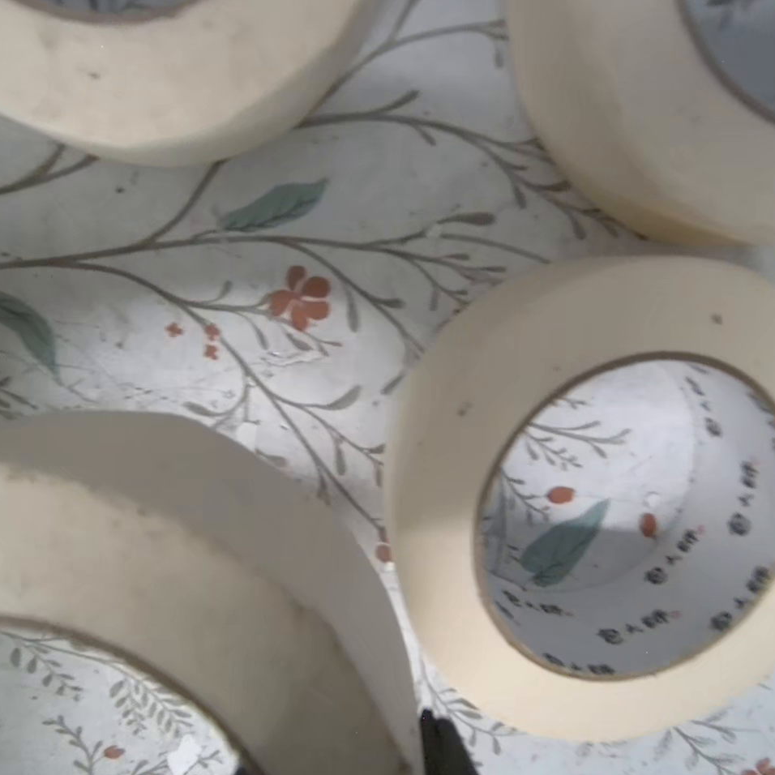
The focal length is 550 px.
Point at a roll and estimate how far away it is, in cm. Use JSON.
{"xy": [624, 550], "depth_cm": 17.6}
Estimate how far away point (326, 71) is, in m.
0.12
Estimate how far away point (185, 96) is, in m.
0.10
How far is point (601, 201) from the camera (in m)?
0.14
